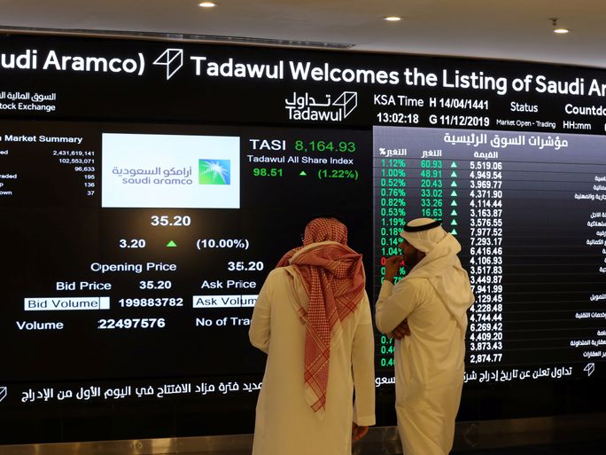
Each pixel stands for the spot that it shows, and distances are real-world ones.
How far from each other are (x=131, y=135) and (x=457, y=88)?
2179 millimetres

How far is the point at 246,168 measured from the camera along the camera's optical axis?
6253 millimetres

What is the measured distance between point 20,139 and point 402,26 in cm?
235

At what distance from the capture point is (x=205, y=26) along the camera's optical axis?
5.79m

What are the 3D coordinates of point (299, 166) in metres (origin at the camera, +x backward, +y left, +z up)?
(-6.35, 0.02, 0.39)

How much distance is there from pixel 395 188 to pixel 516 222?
904 mm

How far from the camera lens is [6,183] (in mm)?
5930

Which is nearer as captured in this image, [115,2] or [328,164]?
[115,2]

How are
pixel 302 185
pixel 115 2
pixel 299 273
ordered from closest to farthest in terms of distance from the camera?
pixel 299 273
pixel 115 2
pixel 302 185

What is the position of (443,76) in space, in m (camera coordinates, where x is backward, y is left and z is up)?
(-6.64, -0.93, 1.00)

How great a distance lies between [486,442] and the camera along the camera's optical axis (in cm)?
676

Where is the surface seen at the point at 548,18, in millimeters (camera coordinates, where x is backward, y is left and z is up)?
(-5523, -1359, 1156)

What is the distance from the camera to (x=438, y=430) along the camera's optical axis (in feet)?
15.8

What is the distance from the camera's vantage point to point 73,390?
602 centimetres

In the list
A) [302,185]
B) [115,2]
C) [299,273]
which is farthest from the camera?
[302,185]

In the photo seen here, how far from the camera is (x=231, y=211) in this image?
622 cm

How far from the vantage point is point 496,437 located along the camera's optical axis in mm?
6797

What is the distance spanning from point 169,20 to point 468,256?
2512 mm

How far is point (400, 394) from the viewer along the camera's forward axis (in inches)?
193

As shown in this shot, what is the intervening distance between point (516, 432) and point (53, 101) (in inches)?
148

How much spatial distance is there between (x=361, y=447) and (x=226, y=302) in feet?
4.40

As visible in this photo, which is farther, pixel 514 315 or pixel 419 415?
pixel 514 315

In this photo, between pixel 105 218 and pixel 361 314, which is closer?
pixel 361 314
